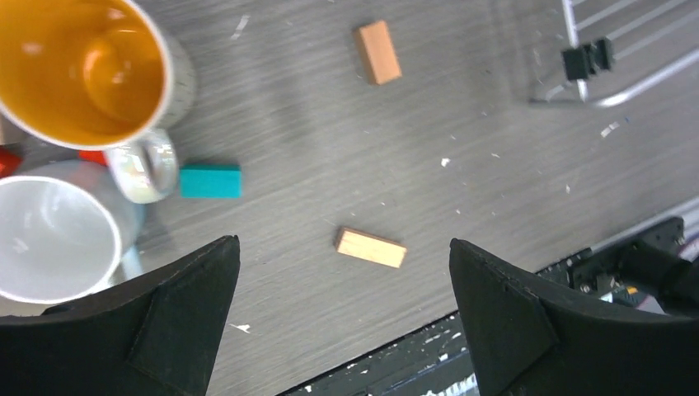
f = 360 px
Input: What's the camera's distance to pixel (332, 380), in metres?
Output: 0.424 metres
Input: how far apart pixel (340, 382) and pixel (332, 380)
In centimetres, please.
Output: 1.0 centimetres
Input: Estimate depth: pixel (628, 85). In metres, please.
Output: 0.433 metres
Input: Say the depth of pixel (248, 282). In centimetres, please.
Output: 36.4 centimetres
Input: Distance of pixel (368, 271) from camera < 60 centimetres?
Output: yes
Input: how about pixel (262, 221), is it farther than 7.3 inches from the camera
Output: yes
